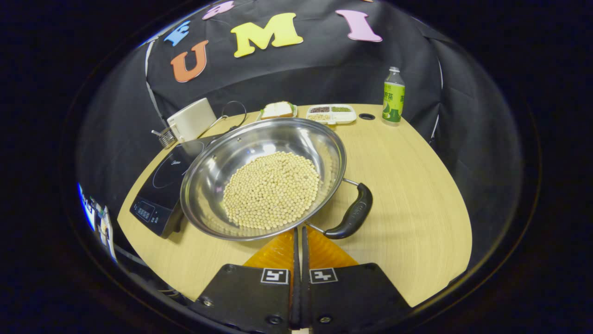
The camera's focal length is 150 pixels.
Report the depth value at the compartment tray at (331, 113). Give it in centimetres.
42.2

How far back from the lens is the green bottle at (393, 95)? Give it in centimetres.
28.3

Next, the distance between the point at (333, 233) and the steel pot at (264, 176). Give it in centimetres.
17.0

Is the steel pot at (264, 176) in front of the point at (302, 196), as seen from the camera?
No

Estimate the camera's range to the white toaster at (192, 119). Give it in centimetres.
46.5

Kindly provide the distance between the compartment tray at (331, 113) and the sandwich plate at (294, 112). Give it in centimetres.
13.0

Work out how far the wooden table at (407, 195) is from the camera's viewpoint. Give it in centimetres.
19.0

